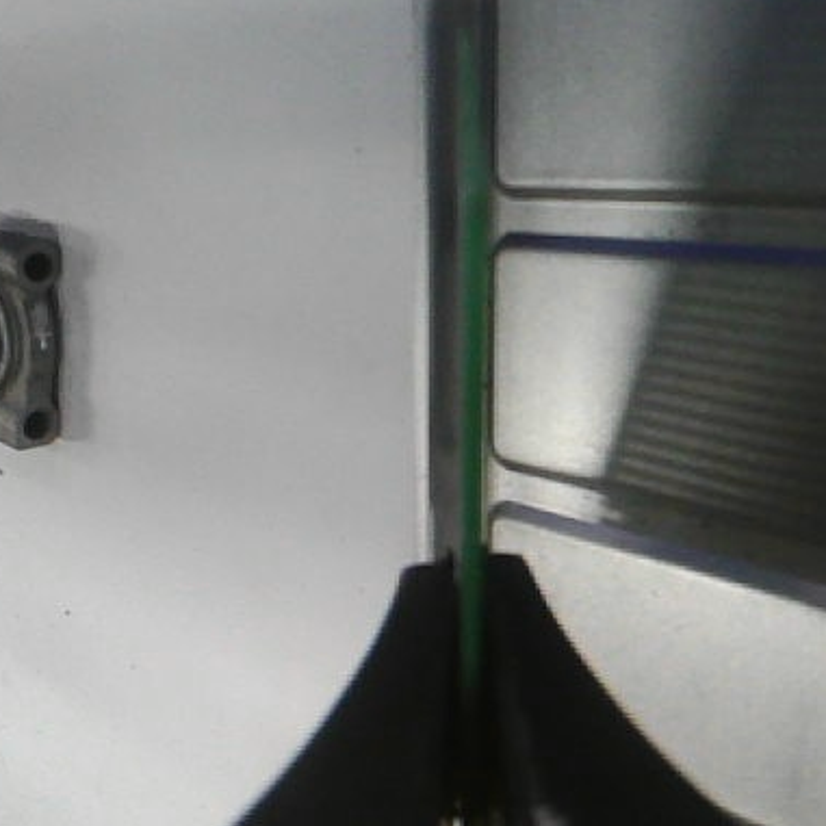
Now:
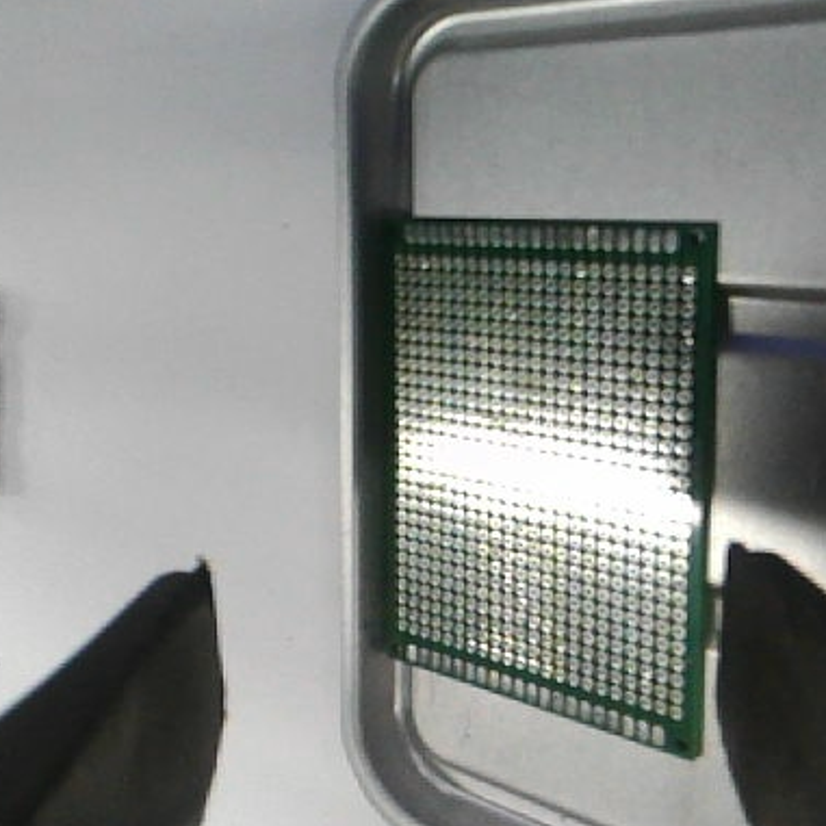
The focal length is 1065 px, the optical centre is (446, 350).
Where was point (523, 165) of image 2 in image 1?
[622, 66]
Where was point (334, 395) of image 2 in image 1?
[410, 331]
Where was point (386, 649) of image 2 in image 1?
hidden
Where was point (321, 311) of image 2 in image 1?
[397, 239]
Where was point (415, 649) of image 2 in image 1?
hidden
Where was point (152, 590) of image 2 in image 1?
on the gripper
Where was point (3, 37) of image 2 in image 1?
out of view
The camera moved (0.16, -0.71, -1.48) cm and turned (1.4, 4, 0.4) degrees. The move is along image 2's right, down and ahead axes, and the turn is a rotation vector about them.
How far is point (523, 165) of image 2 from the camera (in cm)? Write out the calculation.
Same point in image 1: (622, 66)
Lens distortion: small
With the camera's turn undone = (622, 66) rotated by (-1.4, -4, -0.4) degrees = (544, 95)
Disparity in y = 95 - 165 = -70 px
Pixels from centre = 95 - 350 = -255 px
Depth = (focal length * move down - pixels from centre * move ahead) / disparity = (1065 * (-0.71) - (-255) * (-1.48)) / (-70) = (-756.15 - 377.4) / (-70) = -1133.55 / (-70) = 16.2 cm
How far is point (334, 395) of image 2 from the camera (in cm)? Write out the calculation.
Same point in image 1: (410, 331)
Lens distortion: small
With the camera's turn undone = (410, 331) rotated by (-1.4, -4, -0.4) degrees = (335, 358)
Disparity in y = 358 - 395 = -37 px
Pixels from centre = 358 - 350 = 8 px
Depth = (focal length * move down - pixels from centre * move ahead) / disparity = (1065 * (-0.71) - 8 * (-1.48)) / (-37) = (-756.15 - (-11.84)) / (-37) = -744.31 / (-37) = 20.1 cm
